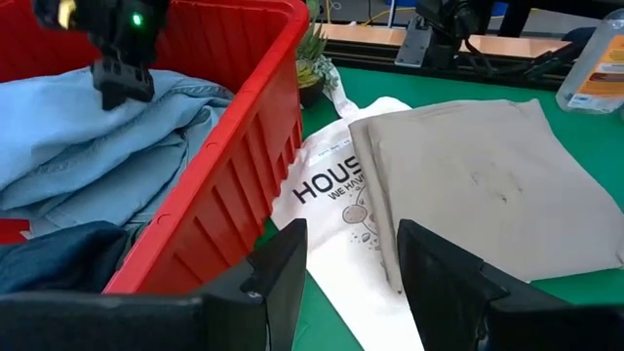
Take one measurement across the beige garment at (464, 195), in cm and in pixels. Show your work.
Physical span ≈ 27.6 cm
Endpoints: (373, 209), (590, 176)
Span in the image = √((590 − 373)² + (209 − 176)²) = 219 px
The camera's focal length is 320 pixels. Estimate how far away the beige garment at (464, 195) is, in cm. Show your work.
Distance = focal length × physical span / span in the image = 320 × 27.6 / 219 = 40.3 cm
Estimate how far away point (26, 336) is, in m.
0.037
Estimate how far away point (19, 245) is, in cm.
30.4
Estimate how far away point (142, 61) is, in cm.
33.8
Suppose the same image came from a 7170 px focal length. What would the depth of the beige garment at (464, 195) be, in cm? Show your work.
Distance = focal length × physical span / span in the image = 7170 × 27.6 / 219 = 903.6 cm
